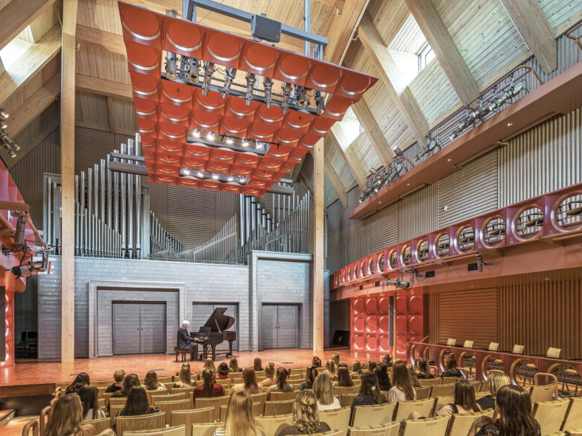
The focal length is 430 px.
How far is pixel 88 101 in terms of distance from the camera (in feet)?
48.7

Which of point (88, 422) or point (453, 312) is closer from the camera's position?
point (88, 422)

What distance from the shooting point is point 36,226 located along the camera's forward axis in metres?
14.2

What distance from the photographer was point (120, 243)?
1318 centimetres

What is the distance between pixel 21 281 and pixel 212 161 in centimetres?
526

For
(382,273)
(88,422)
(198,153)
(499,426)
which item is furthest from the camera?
(382,273)

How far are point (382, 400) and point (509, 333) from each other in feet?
23.1

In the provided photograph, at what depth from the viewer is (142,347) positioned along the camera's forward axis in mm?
13510

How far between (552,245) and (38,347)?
1277 cm

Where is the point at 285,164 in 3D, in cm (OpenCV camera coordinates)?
(-13, -126, 1012)

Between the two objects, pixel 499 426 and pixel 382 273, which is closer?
pixel 499 426

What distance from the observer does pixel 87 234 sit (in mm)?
12669

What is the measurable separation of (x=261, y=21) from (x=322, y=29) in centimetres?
687

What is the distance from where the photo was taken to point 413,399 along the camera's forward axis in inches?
168

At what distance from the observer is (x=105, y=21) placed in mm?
11773

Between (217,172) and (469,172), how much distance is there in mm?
6479

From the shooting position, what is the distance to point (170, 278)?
44.8 feet

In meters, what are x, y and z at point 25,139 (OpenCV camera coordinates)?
(-8.81, -2.59, 14.30)

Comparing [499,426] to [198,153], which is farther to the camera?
[198,153]

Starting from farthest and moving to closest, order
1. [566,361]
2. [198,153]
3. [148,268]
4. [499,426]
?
1. [148,268]
2. [198,153]
3. [566,361]
4. [499,426]

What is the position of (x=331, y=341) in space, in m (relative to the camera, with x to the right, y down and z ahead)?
(1.66, 4.98, 17.09)

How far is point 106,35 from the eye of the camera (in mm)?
11863

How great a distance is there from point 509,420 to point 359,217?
13447 millimetres
